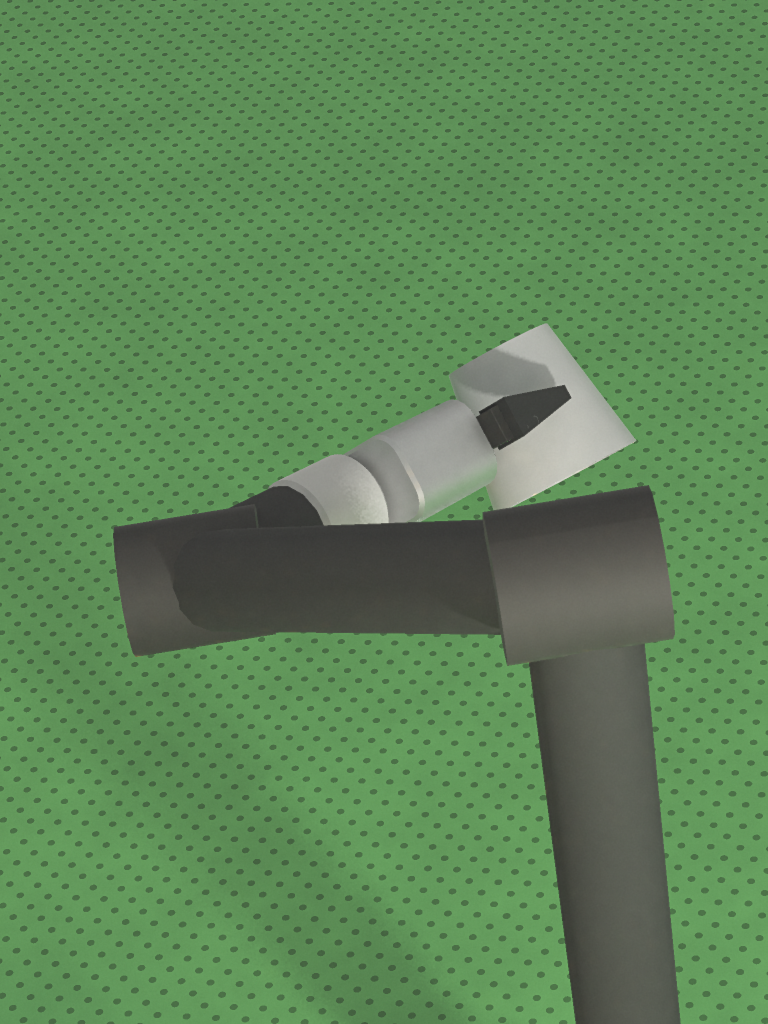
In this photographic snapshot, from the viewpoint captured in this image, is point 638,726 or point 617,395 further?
point 617,395

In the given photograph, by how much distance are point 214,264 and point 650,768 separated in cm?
119.0

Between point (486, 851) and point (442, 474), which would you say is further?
point (486, 851)

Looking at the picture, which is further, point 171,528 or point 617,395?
point 617,395

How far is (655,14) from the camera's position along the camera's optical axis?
288.6cm

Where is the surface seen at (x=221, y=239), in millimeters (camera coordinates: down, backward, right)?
(-210, -2727, -125)

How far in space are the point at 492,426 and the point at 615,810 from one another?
1.066 feet

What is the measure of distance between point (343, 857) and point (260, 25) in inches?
37.85

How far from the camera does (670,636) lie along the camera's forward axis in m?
1.499

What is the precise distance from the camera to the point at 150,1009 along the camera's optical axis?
214.3 cm

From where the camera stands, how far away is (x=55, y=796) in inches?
90.18

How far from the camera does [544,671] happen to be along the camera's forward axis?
152.4 centimetres

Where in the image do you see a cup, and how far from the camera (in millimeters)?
[559,433], 1901 millimeters

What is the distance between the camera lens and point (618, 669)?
151.8cm

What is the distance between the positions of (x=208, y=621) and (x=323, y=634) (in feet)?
2.084

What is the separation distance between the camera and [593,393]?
1.923 meters

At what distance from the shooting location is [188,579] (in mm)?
1739

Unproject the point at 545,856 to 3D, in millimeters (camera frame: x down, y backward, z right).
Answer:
(214, -2197, 100)
